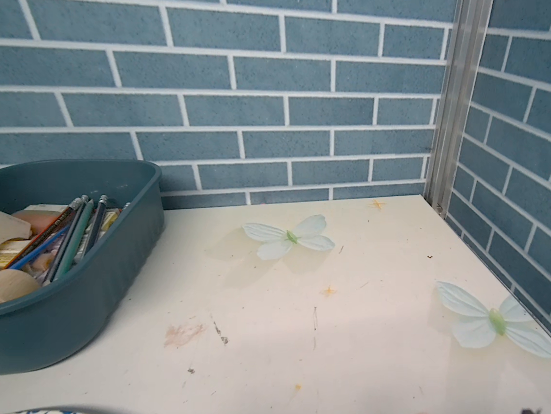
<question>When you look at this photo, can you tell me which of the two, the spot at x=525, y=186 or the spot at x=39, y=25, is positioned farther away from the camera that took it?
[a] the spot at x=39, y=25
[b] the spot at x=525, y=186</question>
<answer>a</answer>
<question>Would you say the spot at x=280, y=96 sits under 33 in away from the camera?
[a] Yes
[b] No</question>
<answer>a</answer>
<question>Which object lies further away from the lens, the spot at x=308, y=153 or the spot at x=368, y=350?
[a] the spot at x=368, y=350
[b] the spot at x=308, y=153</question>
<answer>b</answer>
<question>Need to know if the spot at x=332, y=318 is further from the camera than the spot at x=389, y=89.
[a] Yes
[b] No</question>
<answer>b</answer>
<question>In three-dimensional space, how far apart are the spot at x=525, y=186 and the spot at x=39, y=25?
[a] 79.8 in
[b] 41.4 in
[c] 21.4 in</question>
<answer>c</answer>
